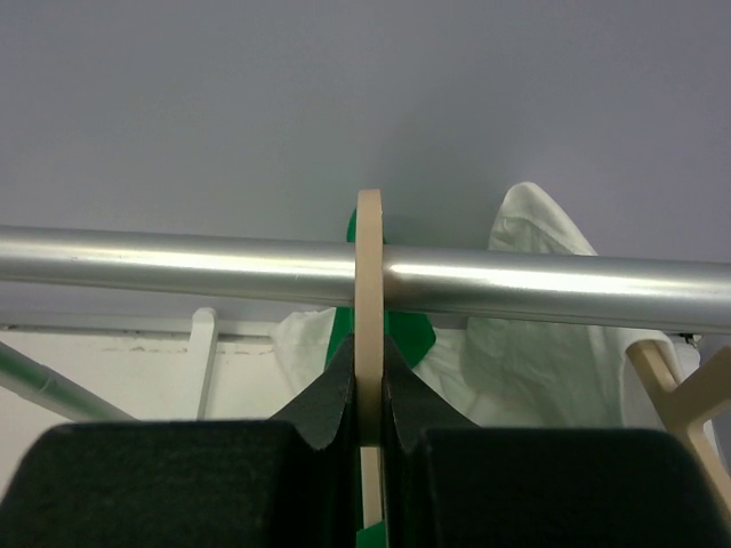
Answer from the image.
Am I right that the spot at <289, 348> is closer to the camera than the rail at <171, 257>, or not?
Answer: no
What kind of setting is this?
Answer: It looks like a clothes rail in front of a plain grey and white background.
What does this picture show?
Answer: It shows a dark gripper at a narrow beige piece, probably a hanger, by a metal rail with green and white fabric behind it.
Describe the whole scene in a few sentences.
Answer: A shiny metal rail runs across the view in front of a plain grey background, with the dark fingers of a gripper below it. Between the fingers is a narrow beige piece that looks like a hanger seen edge-on, crossing in front of the rail. Green and white fabric is behind it, and another beige piece is at the right edge.
